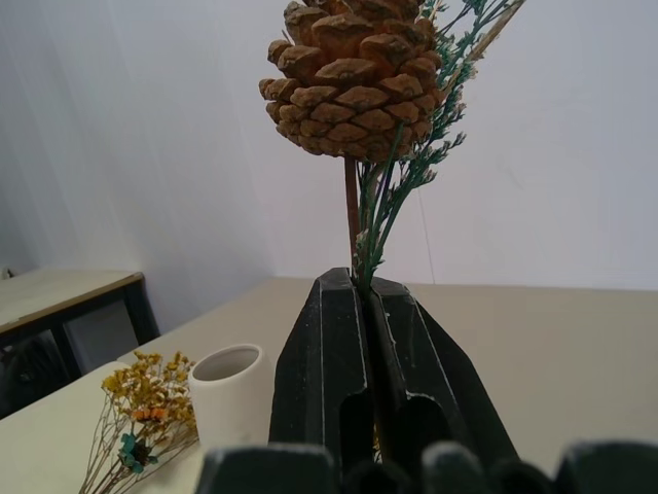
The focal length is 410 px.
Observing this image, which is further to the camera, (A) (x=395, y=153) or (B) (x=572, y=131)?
(B) (x=572, y=131)

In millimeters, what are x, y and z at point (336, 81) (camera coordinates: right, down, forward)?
(2, -33, 82)

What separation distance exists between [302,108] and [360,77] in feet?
0.045

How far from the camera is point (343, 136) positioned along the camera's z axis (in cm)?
8.5

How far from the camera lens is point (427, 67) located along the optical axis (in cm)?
8.6

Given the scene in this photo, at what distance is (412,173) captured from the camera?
95mm

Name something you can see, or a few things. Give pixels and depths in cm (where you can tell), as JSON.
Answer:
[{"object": "darker table", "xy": [62, 293]}, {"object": "pine cone", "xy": [356, 68], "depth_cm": 8.1}]

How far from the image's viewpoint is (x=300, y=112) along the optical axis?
0.087 meters

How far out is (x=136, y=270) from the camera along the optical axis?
4.043ft

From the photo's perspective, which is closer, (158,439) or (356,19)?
(356,19)

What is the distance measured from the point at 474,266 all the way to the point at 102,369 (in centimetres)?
61.1

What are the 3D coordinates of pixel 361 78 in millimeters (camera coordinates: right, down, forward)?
(7, -34, 82)

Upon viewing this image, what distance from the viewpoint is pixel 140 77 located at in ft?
3.099

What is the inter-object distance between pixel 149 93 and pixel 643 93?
36.59 inches

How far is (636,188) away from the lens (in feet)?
1.588

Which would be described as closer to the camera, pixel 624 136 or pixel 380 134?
pixel 380 134

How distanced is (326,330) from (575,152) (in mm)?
559

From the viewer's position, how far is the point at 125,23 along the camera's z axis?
912 mm
